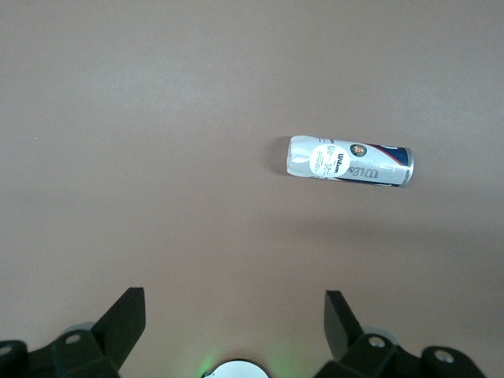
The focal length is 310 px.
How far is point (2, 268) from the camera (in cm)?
68.1
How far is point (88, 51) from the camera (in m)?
0.582
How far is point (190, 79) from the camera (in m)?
0.585
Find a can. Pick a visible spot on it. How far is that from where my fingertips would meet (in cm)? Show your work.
Where the fingertips would meet: pixel (235, 307), depth: about 16.4 cm
Can: pixel (313, 157), depth: about 53.1 cm
Ahead = object depth - fingertip depth = 53.1 - 16.4 = 36.7 cm
Right of the fingertips: about 11.3 cm
Down from the fingertips: about -12.2 cm
Total distance = sqrt(ahead^2 + right^2 + down^2) = sqrt(36.7^2 + 11.3^2 + (-12.2)^2) = 40.3 cm
